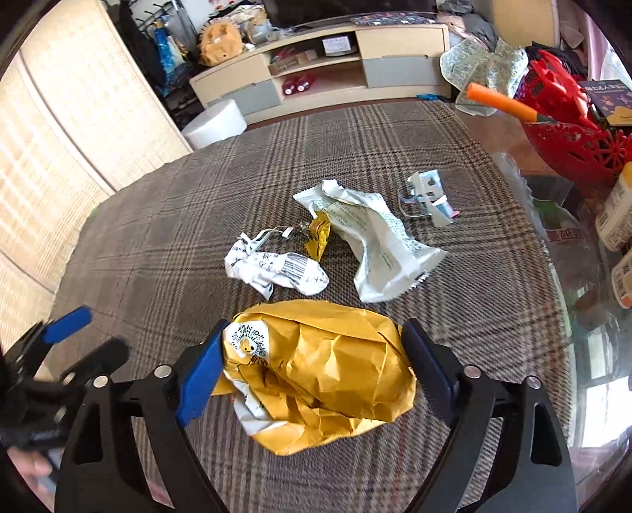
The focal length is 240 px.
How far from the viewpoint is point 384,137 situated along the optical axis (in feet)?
0.892

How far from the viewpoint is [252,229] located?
245 millimetres

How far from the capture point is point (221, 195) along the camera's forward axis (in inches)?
11.66

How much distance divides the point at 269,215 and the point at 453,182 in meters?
0.194

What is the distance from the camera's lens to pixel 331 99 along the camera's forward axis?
45.45 inches

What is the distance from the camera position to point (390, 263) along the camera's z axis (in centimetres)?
16.0

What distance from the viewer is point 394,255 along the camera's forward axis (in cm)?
15.7

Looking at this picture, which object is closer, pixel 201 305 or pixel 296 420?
pixel 296 420

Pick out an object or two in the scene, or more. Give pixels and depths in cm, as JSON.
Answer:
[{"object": "desk", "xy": [395, 158], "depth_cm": 24.6}, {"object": "small blue-and-white scrap", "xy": [429, 197], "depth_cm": 17.0}, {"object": "crumpled yellow bag", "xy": [320, 371], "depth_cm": 8.9}, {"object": "small gold wrapper", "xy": [319, 235], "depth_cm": 18.6}, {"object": "crushed white receipt-like wrapper", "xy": [277, 268], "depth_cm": 17.0}, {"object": "long pale green packet", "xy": [379, 245], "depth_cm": 17.0}]

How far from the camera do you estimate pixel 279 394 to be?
0.097 meters

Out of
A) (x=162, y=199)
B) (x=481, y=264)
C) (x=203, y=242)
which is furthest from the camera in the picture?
(x=162, y=199)

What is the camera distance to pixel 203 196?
0.310m

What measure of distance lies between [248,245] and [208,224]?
4.90 inches

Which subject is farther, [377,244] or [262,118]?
[262,118]

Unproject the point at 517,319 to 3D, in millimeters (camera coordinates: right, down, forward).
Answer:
(148, 44, 128)

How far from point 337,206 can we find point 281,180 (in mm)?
117

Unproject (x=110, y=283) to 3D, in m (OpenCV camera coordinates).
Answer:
(-0.330, 0.039, 0.286)

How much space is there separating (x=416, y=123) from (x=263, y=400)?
1.142ft
